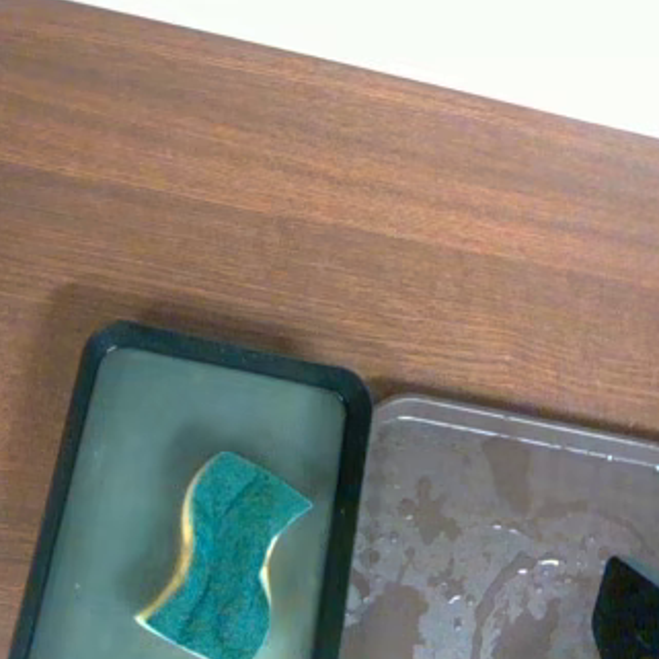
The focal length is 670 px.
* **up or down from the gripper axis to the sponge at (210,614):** down
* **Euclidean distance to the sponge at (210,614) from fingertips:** 31.8 centimetres
